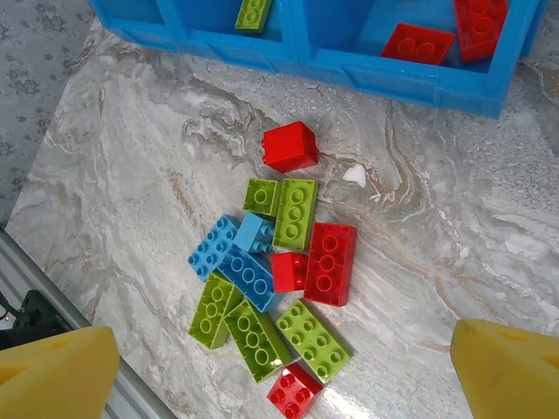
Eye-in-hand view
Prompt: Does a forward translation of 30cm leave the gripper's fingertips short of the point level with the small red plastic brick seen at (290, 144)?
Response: No.

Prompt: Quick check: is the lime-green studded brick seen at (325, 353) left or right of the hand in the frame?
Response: right

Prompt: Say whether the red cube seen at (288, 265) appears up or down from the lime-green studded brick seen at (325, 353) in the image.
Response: up

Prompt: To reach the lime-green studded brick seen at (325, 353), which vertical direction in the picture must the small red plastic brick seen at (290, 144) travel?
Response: down

